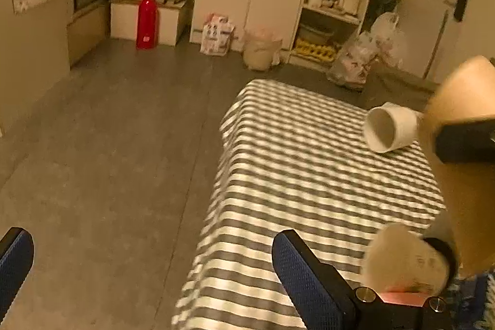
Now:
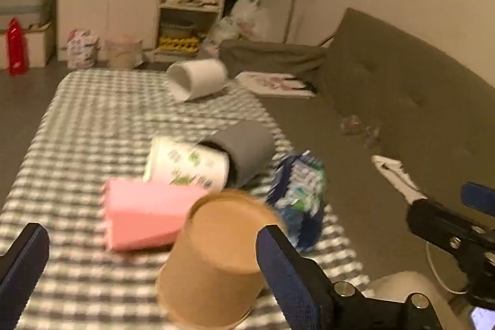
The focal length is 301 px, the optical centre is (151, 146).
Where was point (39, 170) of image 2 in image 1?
[249, 232]
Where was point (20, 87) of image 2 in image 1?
[147, 61]
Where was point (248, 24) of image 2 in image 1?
[386, 44]
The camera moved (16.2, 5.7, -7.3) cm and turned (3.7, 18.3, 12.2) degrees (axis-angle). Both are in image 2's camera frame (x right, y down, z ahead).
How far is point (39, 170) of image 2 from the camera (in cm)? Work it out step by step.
In image 1: (249, 232)
Lens distortion: too large to triangulate
Depth by eye ≈ 35.2 cm
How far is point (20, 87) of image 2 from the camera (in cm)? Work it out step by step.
In image 1: (147, 61)
Lens distortion: too large to triangulate
Depth by eye ≈ 169.7 cm
